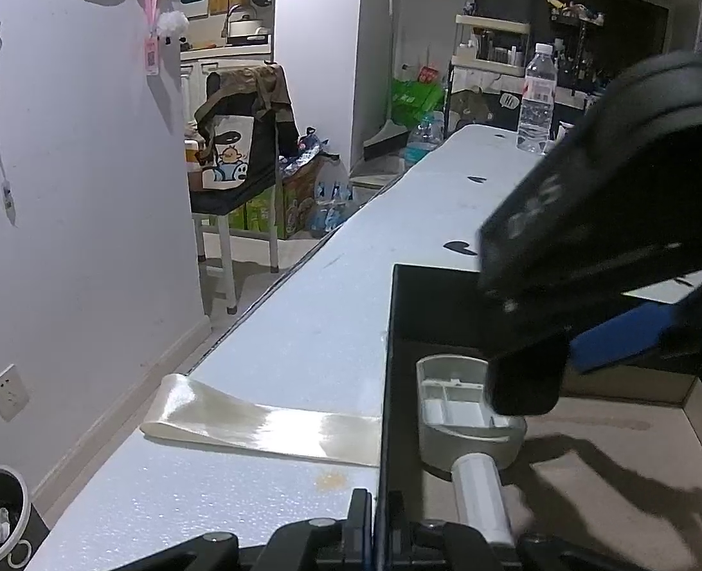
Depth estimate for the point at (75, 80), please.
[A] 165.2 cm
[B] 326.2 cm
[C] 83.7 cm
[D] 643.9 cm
C
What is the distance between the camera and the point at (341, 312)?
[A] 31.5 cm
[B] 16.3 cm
A
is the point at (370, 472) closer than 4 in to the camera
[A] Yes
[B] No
B
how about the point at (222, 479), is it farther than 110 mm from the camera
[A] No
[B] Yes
B
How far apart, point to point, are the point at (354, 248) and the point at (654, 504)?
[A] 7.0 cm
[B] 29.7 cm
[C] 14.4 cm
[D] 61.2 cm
B
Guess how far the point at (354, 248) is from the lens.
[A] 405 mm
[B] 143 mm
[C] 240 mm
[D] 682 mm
A
